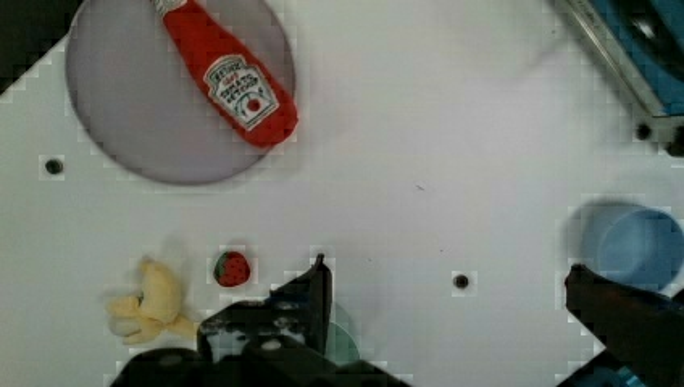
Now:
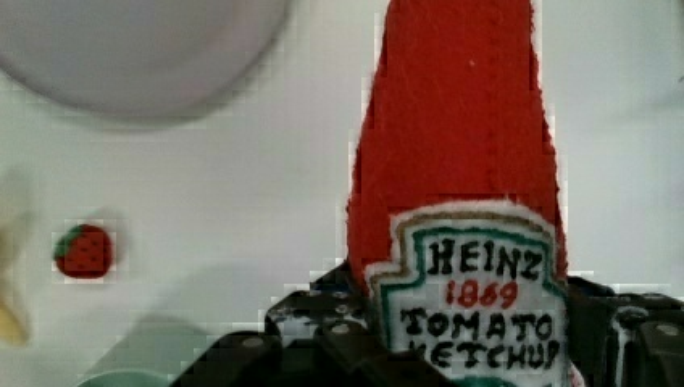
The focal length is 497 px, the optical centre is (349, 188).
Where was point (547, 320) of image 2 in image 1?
moved
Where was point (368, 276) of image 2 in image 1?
moved
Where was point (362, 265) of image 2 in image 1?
moved
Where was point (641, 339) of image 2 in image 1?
on the gripper
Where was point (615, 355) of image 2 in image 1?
on the gripper
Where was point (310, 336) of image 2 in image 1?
on the gripper
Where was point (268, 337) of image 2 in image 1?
on the gripper
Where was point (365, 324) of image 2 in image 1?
on the gripper
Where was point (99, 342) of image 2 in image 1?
hidden
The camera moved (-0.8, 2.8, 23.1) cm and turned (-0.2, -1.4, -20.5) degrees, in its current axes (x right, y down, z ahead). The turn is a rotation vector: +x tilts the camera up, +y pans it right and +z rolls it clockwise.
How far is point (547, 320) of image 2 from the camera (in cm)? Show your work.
In image 1: it moved, so can't triangulate
Depth by eye ~ 12.8 cm
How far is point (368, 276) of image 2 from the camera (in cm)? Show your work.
In image 1: it moved, so can't triangulate
Depth by eye ~ 12.8 cm
